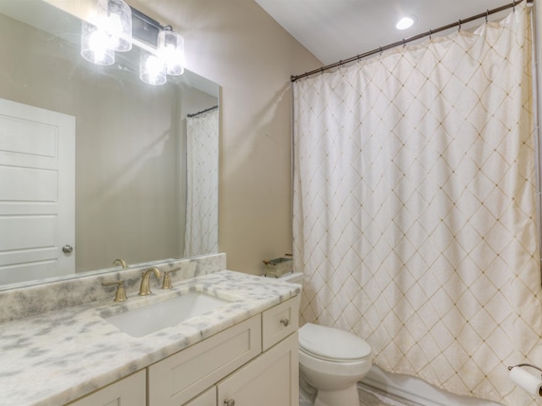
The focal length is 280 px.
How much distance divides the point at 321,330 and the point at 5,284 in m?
1.53

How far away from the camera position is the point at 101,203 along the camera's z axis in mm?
1150

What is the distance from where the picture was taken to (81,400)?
56 centimetres

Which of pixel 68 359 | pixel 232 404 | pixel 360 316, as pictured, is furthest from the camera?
pixel 360 316

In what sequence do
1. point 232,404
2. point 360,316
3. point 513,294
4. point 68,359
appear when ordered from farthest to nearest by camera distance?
1. point 360,316
2. point 513,294
3. point 232,404
4. point 68,359

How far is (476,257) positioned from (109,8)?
6.85 feet

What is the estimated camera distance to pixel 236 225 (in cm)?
174

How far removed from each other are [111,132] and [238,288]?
867 millimetres

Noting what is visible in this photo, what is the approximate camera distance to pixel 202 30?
1537 mm

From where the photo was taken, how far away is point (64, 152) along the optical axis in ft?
3.42

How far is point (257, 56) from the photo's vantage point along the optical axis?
190cm

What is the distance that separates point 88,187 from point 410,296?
179 cm

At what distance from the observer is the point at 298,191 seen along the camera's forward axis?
217cm

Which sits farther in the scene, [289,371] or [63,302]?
[289,371]

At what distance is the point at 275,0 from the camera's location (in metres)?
1.86

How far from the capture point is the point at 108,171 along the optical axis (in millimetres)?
1175

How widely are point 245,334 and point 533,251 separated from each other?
143 cm

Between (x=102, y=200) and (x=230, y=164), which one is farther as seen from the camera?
(x=230, y=164)

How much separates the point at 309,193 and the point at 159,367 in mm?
1580

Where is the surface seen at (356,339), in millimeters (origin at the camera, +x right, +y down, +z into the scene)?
(506, 805, 1620)

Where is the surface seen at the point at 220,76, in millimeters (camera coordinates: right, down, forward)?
(-296, -750, 1639)

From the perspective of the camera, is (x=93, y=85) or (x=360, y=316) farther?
(x=360, y=316)

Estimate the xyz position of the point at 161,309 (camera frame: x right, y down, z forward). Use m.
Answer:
(-0.45, 0.44, 1.15)
